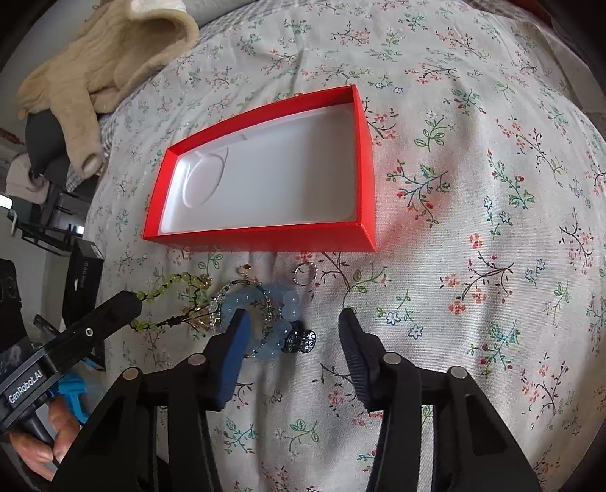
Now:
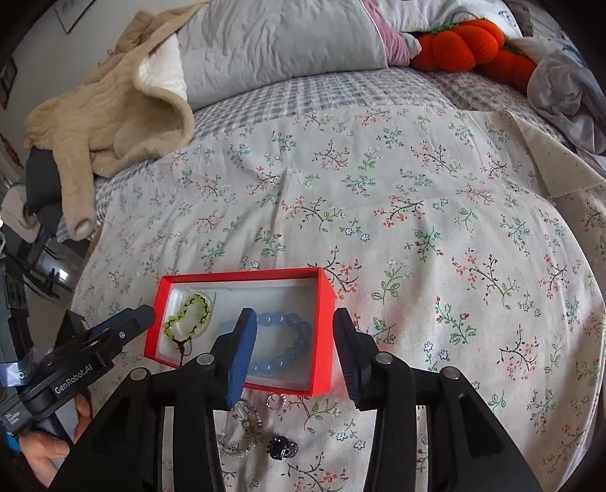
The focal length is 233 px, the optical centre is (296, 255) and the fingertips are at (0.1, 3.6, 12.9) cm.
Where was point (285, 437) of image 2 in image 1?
[317, 327]
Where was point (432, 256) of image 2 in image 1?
[475, 112]
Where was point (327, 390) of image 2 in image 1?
[372, 249]
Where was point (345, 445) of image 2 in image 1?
[397, 332]
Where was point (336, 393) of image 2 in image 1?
[384, 253]
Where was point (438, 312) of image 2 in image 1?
[492, 166]
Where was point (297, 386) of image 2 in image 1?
[338, 220]
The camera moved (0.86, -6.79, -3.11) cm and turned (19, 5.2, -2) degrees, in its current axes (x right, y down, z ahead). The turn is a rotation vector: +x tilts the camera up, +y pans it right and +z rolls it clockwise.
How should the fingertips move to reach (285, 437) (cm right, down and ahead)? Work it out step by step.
In image 1: (317, 327)
Lens distortion: too large to triangulate
Estimated depth ≈ 15.9 cm
Right of the camera ≈ -0.9 cm
Down from the camera ≈ 16.0 cm
From the fingertips = (right, down, depth) - fingertips = (-0.9, 16.0, 15.9) - (0.1, 3.6, 12.9) = (-1.0, 12.4, 3.0) cm
Between the fingers? no
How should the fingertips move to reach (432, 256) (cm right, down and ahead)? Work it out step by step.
In image 1: (475, 112)
Lens distortion: too large to triangulate
Estimated depth ≈ 19.9 cm
Right of the camera ≈ 13.3 cm
Down from the camera ≈ 0.1 cm
From the fingertips = (right, down, depth) - fingertips = (13.3, 0.1, 19.9) - (0.1, 3.6, 12.9) = (13.2, -3.5, 7.0) cm
Between the fingers? no
